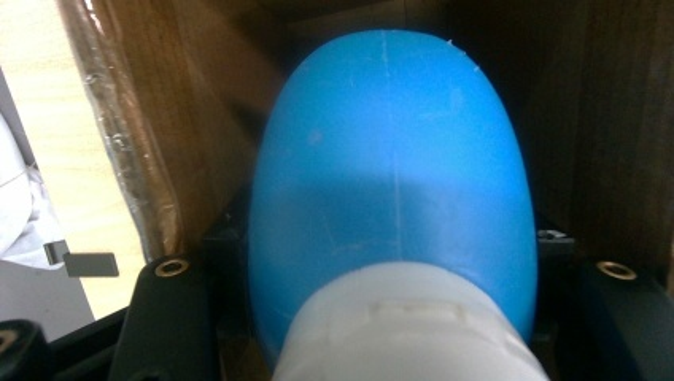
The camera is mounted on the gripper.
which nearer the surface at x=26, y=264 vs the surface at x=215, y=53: The surface at x=215, y=53
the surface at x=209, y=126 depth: 9.0cm
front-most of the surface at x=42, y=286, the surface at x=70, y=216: The surface at x=70, y=216
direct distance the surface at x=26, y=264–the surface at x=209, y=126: 135.7cm
